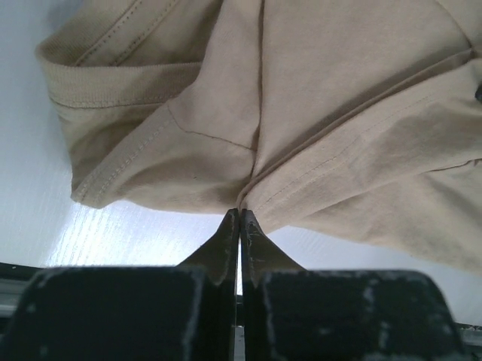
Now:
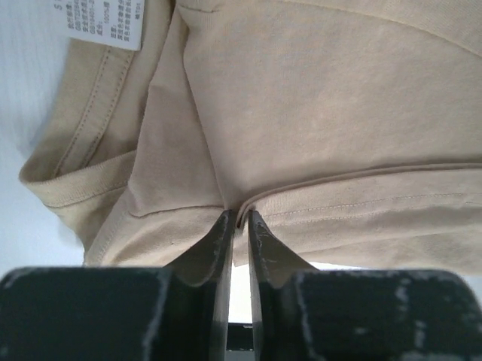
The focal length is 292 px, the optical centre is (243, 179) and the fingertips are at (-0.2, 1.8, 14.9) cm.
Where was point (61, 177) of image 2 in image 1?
[91, 68]
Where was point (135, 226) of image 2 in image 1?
[172, 144]
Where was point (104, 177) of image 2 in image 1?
[137, 86]
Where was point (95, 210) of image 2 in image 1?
[107, 126]
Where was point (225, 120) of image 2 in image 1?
[286, 54]
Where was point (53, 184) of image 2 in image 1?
[81, 74]
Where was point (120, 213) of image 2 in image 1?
[162, 123]
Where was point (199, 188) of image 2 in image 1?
[242, 121]
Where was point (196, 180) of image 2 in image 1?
[243, 111]
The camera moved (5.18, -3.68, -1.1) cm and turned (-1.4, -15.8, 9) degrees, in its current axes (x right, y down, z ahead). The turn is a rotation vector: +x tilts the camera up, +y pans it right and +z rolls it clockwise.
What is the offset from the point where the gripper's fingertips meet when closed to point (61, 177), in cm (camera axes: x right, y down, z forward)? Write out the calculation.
In image 1: (91, 68)
Lens distortion: small
Corrected for the turn = (91, 68) rotated by (1.4, 15.8, -9) degrees = (167, 88)
Parallax in x = 167 - 61 = 106 px
Pixels from centre = 167 - 243 = -76 px
Depth = (focal length × move right - pixels from centre × move ahead) / parallax = (292 × 5.18 - (-76) × (-1.1)) / 106 = (1512.56 - 83.6) / 106 = 1428.96 / 106 = 13.5 cm
Right of the camera = (x - centre x) × depth / focal length = (61 - 243) × 13.5 / 292 = -8.4 cm
Down from the camera = (y - centre y) × depth / focal length = (177 - 179) × 13.5 / 292 = -0.1 cm
Offset = (right, down, depth) - fingertips = (-8.4, -0.1, 13.5) - (-0.2, 1.8, 14.9) = (-8.2, -1.9, -1.4) cm
Would the fingertips close on that exact spot? no
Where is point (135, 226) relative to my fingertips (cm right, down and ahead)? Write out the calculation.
In image 1: (172, 144)
Lens distortion: small
Corrected for the turn = (172, 144) rotated by (1.4, 15.8, -9) degrees = (248, 143)
Parallax in x = 248 - 135 = 113 px
Pixels from centre = 248 - 243 = 5 px
Depth = (focal length × move right - pixels from centre × move ahead) / parallax = (292 × 5.18 - 5 × (-1.1)) / 113 = (1512.56 - (-5.5)) / 113 = 1518.06 / 113 = 13.4 cm
Right of the camera = (x - centre x) × depth / focal length = (135 - 243) × 13.4 / 292 = -5.0 cm
Down from the camera = (y - centre y) × depth / focal length = (226 - 179) × 13.4 / 292 = 2.2 cm
Offset = (right, down, depth) - fingertips = (-5.0, 2.2, 13.4) - (-0.2, 1.8, 14.9) = (-4.8, 0.4, -1.5) cm
Would the fingertips close on that exact spot? maybe
